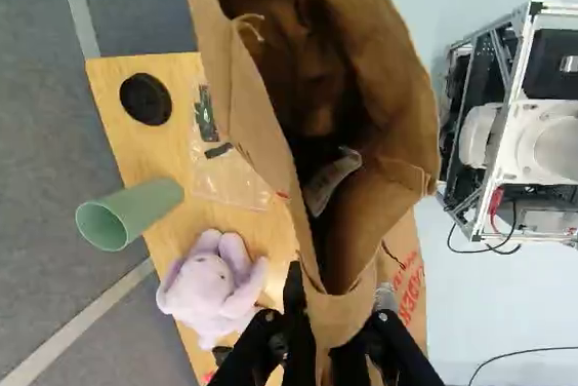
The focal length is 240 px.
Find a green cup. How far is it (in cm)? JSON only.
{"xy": [114, 211], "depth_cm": 37.4}
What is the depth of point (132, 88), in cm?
43.6
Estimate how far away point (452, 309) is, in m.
1.500
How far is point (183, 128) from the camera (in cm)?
48.1
